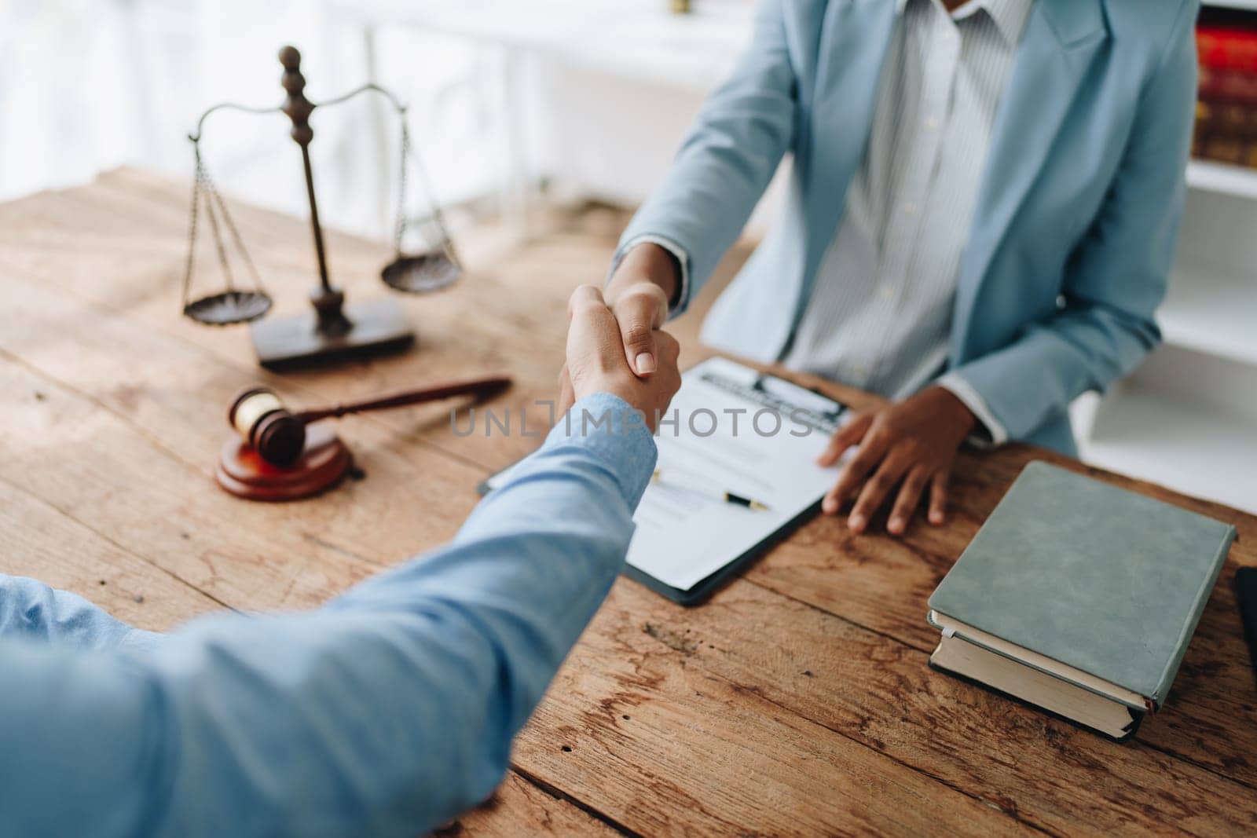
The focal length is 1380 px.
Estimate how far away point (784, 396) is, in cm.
125.5
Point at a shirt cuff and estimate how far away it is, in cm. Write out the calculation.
Pixel: (611, 440)
Opposite edges: (572, 404), (650, 477)
Size in the image = √((650 - 572)² + (477 - 404)²) = 107 px
Physical size ≈ 6.7 cm
Distance from the camera = focal length · physical size / size in the image = 1380 · 6.7 / 107 = 86.4 cm
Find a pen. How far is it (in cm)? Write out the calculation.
Pixel: (713, 492)
Opposite edges: (651, 475), (767, 509)
Size in the image = √((767 - 651)² + (509 - 475)²) = 121 px
Physical size ≈ 9.7 cm
Distance from the camera = focal length · physical size / size in the image = 1380 · 9.7 / 121 = 110.6 cm
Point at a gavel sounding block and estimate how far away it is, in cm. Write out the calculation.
Pixel: (284, 479)
Opposite edges: (214, 477), (352, 459)
Size in the image = √((352 - 214)² + (477 - 459)²) = 139 px
Physical size ≈ 11.4 cm
Distance from the camera = focal length · physical size / size in the image = 1380 · 11.4 / 139 = 113.2 cm
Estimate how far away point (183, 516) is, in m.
1.085
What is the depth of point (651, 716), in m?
0.922
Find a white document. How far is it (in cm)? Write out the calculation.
Pixel: (727, 459)
Opposite edges: (641, 569), (800, 389)
Size in the image = √((800 - 641)² + (569 - 389)²) = 240 px
Physical size ≈ 20.1 cm
Distance from the camera = focal length · physical size / size in the image = 1380 · 20.1 / 240 = 115.6 cm
